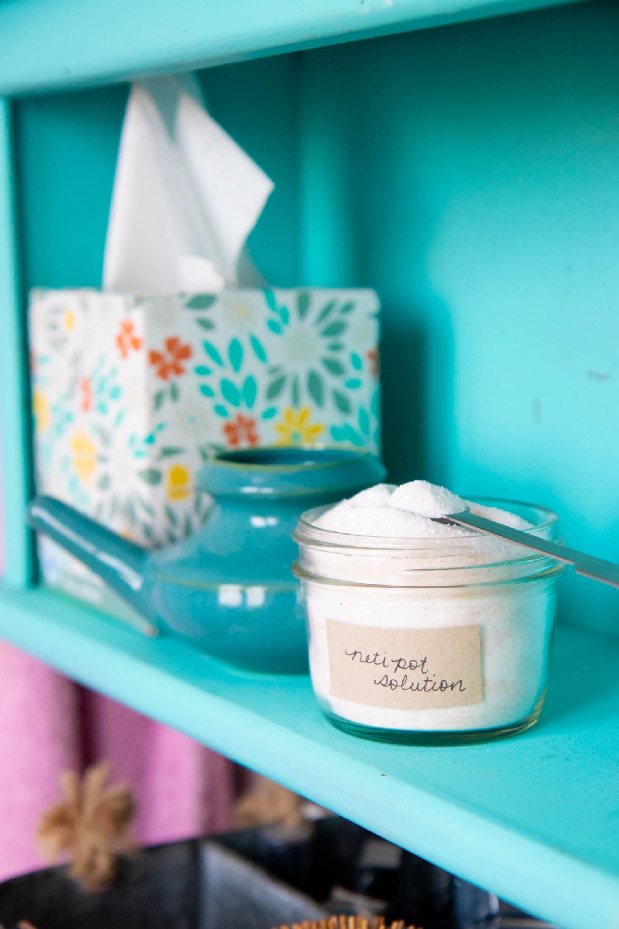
The camera's distance to the glass jar at (429, 631) comes out to 490 millimeters.
The camera's distance to the jar rim comes out to 493 millimeters.
The camera's distance to the floral tissue box comes out to 649 millimeters.
The camera's distance to the white tissue comes out to 703 millimeters.
The camera's distance to the glass jar base comes out to 502 millimeters.
The camera's distance to the blue ceramic neti pot comes out to 577 millimeters.
The surface at (398, 205) has a depth from the camera of 721 millimeters.
Between the surface at (241, 498) and the surface at (450, 134), the one that lies farther from the camera is the surface at (450, 134).
